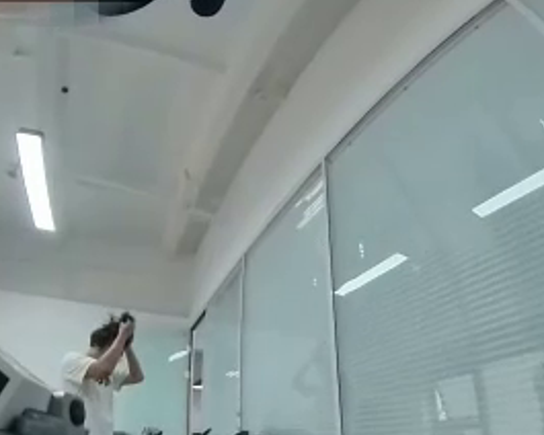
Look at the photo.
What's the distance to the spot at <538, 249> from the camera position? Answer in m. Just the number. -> 0.55
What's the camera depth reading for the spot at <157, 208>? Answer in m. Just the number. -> 3.64
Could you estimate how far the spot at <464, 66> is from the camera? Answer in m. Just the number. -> 0.99
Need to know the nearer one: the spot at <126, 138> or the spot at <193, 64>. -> spot at <193, 64>
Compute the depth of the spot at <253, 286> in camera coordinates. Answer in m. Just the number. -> 2.11
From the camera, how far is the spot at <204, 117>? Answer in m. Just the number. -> 2.83
